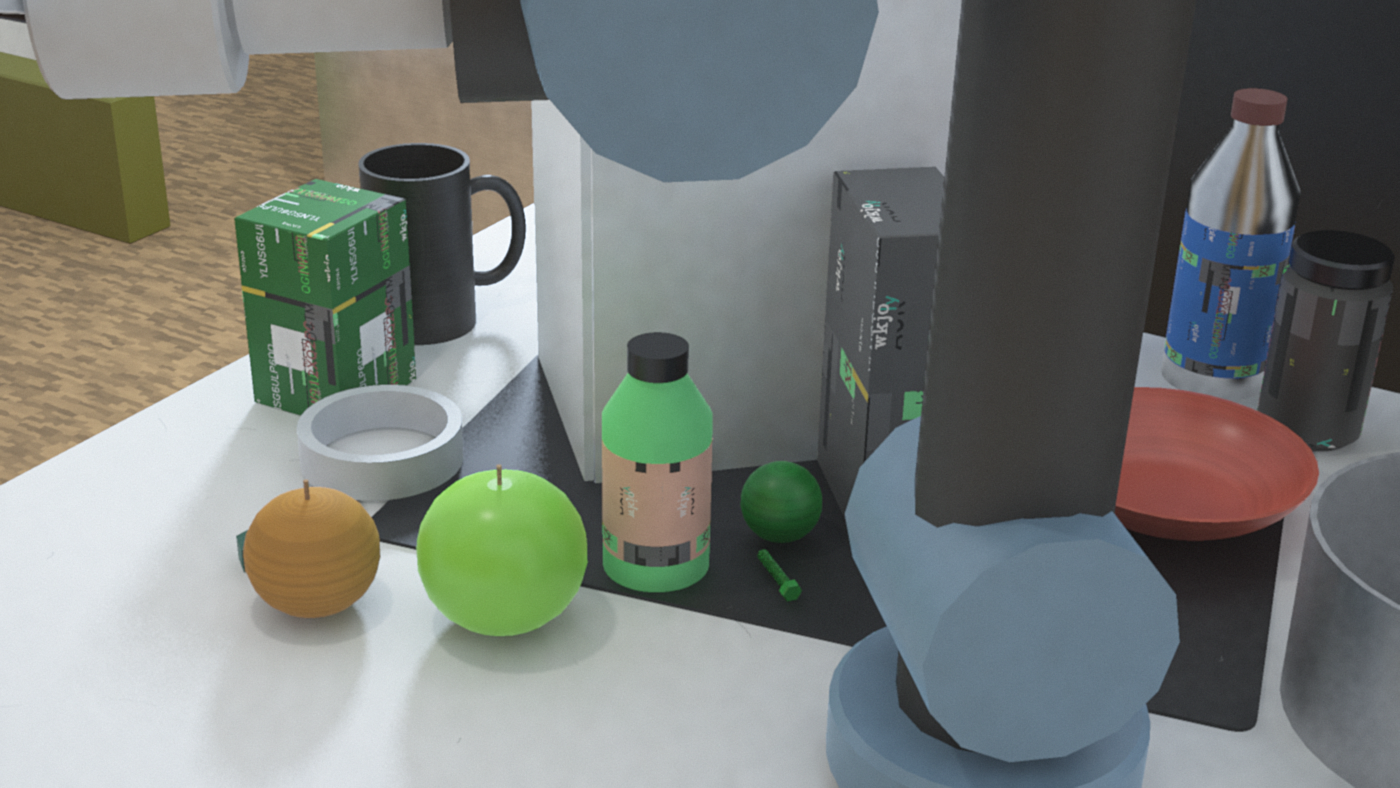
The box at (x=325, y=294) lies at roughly 39 inches from the camera.
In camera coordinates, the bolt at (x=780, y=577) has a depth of 35 inches.
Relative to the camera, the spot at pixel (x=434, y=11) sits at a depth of 21 inches.
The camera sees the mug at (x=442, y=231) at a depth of 44 inches.
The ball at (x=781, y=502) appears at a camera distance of 36 inches.
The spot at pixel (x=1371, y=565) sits 34 inches from the camera.
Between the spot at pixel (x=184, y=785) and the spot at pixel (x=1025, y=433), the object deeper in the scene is the spot at pixel (x=184, y=785).
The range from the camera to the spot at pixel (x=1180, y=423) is 40 inches.
